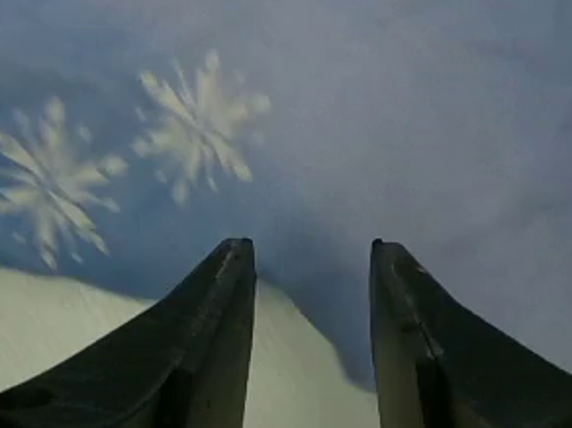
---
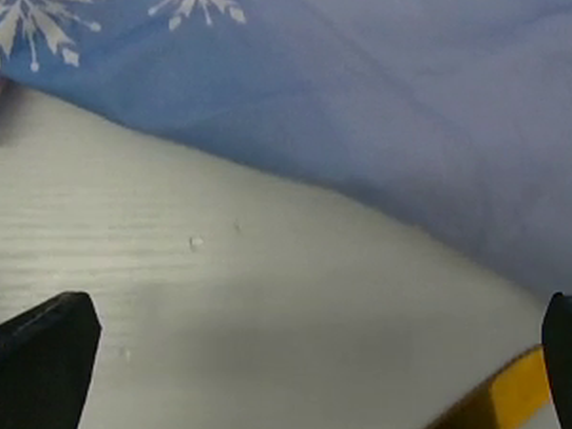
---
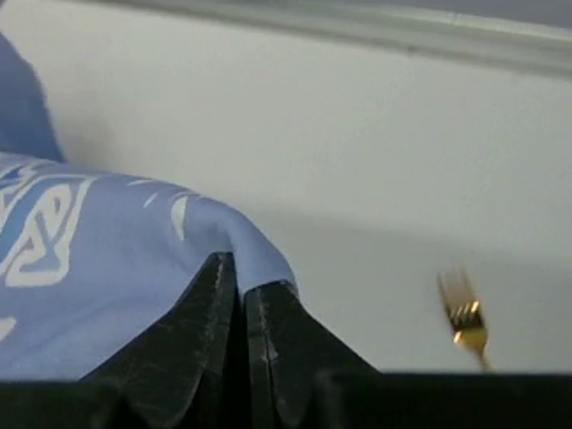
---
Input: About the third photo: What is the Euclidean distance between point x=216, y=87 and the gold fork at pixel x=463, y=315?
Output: The distance from point x=216, y=87 to the gold fork at pixel x=463, y=315 is 0.320 m.
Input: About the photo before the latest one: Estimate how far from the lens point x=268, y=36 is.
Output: By my estimate, point x=268, y=36 is 0.203 m from the camera.
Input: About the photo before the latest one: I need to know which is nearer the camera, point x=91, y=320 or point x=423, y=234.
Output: Between point x=423, y=234 and point x=91, y=320, the nearer to the camera turns out to be point x=91, y=320.
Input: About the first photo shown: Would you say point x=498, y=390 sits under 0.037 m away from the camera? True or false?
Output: false
